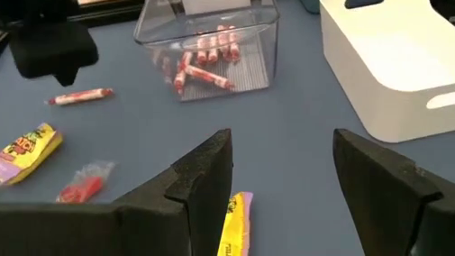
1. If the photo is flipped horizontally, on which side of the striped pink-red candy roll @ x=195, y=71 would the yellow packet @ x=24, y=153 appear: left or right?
right
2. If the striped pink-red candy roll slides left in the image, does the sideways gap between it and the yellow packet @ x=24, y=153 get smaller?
yes
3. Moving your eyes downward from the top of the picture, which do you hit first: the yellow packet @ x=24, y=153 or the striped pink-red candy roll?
the striped pink-red candy roll
